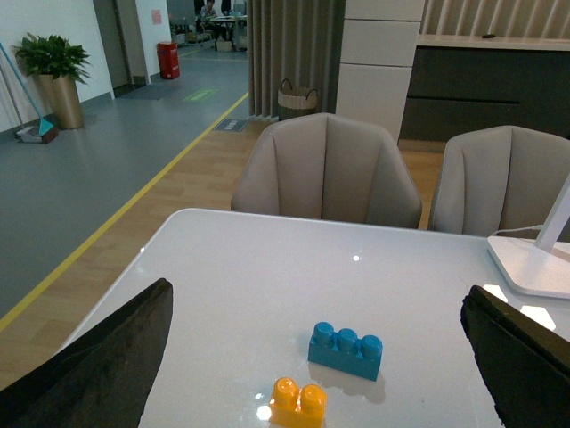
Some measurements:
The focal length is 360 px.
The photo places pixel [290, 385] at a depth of 15.5 inches.
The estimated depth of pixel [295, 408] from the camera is 15.2 inches.
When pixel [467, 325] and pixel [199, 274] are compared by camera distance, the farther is pixel [199, 274].
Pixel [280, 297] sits 24.0 inches from the camera.
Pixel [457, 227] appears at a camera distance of 33.3 inches.
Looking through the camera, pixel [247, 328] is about 21.4 inches away.
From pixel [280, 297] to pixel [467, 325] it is 20.6 inches.
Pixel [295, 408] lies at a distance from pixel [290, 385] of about 0.9 inches.
